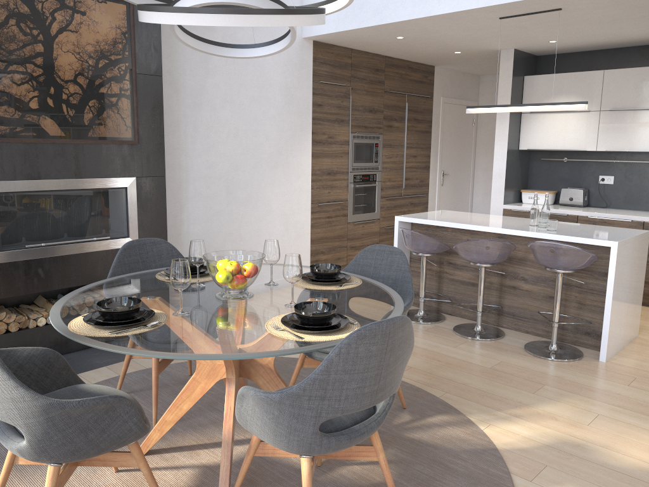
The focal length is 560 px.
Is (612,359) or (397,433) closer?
(397,433)

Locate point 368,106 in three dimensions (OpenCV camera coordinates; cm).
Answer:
(50, -156, 640)

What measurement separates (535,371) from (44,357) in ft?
9.64

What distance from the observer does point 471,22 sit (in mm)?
4744

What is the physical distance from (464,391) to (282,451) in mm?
1578

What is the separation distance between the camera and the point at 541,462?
8.65 feet

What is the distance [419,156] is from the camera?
7269mm

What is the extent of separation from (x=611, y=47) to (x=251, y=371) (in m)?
5.26

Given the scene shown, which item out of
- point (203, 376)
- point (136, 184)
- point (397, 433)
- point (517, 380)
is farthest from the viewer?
point (136, 184)

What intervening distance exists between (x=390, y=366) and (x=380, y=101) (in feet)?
16.8

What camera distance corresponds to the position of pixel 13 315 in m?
3.64

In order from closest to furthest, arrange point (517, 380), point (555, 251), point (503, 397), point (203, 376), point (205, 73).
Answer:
point (203, 376), point (503, 397), point (517, 380), point (555, 251), point (205, 73)

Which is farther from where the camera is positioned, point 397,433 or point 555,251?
point 555,251

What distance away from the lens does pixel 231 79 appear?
16.4 feet

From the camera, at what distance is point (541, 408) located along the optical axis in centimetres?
320

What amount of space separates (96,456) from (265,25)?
67.1 inches

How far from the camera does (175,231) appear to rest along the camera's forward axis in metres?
4.77

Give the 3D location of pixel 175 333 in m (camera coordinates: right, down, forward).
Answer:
(-0.53, 0.32, 2.01)

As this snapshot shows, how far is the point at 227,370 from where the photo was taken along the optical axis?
2.39 meters

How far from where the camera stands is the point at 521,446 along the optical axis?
277 cm

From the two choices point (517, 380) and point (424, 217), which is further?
point (424, 217)

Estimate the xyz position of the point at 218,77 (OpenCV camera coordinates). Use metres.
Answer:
(-0.92, -1.44, 4.89)

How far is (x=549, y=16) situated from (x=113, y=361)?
4.20 metres
